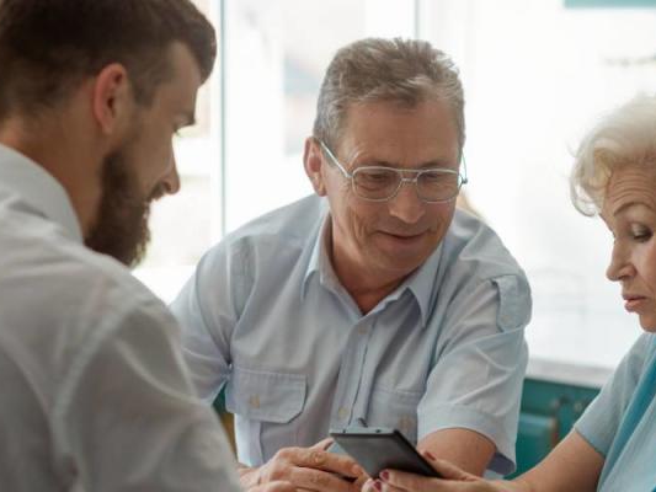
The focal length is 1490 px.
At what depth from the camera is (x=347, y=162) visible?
2284 millimetres

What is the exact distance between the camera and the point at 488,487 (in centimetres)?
201

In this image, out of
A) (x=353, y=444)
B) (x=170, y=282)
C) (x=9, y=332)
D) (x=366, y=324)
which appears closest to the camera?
(x=9, y=332)

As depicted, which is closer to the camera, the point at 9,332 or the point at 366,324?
the point at 9,332

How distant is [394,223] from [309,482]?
429 mm

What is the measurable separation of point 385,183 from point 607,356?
8.91 feet

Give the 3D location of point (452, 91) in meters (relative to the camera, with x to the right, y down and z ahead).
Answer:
(0.19, -0.24, 2.27)

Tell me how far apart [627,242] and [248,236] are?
0.70 metres

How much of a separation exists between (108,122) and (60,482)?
1.15ft

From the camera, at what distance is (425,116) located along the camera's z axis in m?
2.24

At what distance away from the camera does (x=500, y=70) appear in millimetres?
5142

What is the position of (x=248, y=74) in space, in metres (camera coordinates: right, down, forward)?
(-0.26, -0.57, 4.93)

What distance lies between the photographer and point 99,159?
57.1 inches

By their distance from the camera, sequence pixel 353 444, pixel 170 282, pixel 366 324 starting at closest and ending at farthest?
pixel 353 444, pixel 366 324, pixel 170 282

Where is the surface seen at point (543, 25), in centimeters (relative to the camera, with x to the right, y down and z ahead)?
(72, -74, 496)

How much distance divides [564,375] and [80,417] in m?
2.29

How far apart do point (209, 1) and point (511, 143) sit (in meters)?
1.16

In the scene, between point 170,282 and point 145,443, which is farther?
point 170,282

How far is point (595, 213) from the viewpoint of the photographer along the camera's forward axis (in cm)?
211

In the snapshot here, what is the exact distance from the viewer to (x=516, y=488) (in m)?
2.08

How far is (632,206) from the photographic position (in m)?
1.97

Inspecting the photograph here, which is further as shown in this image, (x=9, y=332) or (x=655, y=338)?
(x=655, y=338)

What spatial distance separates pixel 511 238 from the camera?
5152 mm
